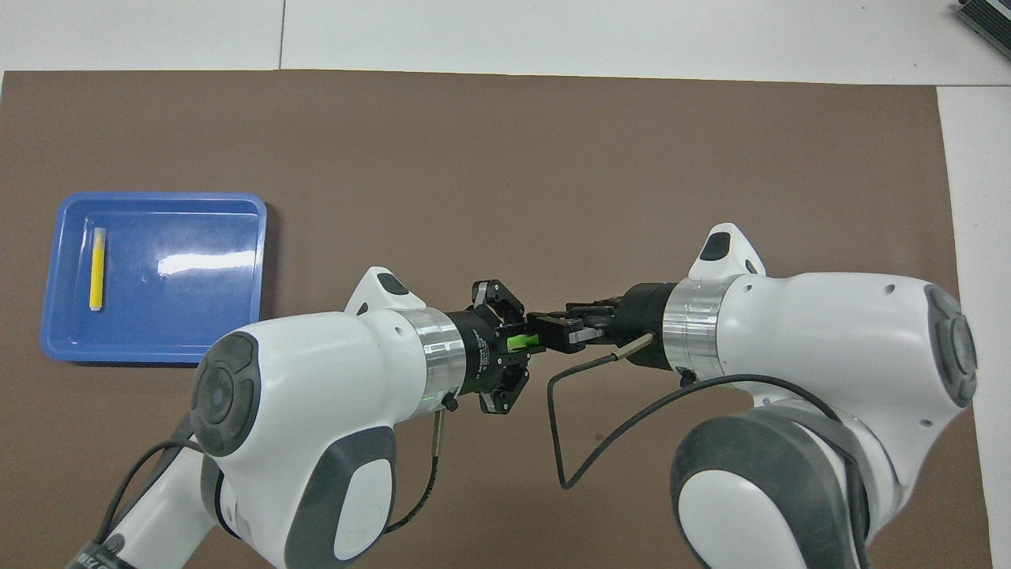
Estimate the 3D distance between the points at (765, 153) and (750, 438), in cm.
76.0
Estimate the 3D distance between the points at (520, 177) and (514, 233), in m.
0.097
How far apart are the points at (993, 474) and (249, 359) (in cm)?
109.3
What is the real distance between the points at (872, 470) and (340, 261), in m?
0.763
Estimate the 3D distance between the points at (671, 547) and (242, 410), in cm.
73.6
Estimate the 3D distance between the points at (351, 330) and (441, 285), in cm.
52.4
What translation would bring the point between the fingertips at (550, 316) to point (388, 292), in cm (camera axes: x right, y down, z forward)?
-14.5, -2.8, -15.1
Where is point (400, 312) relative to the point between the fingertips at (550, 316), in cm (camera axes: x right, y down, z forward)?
-13.0, -1.4, -17.9
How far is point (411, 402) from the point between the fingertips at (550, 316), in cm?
23.8
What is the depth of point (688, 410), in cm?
85.2
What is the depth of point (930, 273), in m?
0.890
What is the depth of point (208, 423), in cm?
31.7
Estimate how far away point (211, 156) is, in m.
0.902
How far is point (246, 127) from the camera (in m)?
0.915
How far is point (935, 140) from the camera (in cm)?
92.9
